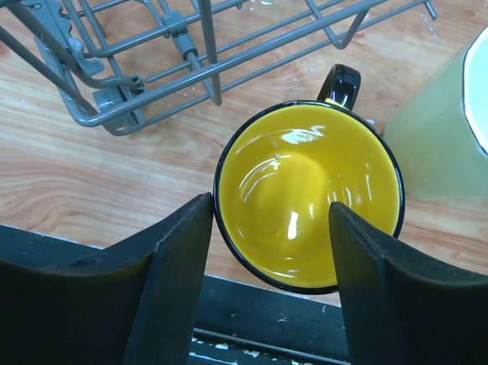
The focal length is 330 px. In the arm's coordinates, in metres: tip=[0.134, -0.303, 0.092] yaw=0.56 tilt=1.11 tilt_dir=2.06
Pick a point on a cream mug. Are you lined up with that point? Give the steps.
Cream mug: pixel (435, 132)
Spot straight below the gripper: (265, 213)
Gap right in the picture ≈ 0.077 m
Gap up in the picture ≈ 0.038 m
Picture right, in the arm's axes = (cos(yaw), sin(yaw)) = (cos(0.56), sin(0.56)) = (0.847, 0.531)
Picture up, in the arm's axes = (-sin(yaw), cos(yaw)) = (-0.531, 0.847)
Move = gap right × picture right + gap up × picture up = 0.077 × (0.847, 0.531) + 0.038 × (-0.531, 0.847) = (0.045, 0.073) m
Goal = tip + move = (0.134, -0.303) + (0.045, 0.073) = (0.179, -0.230) m
Distance to move = √(0.045² + 0.073²) = 0.086 m
Lined up (within 0.02 m)? 0.086 ≥ 0.02, so no
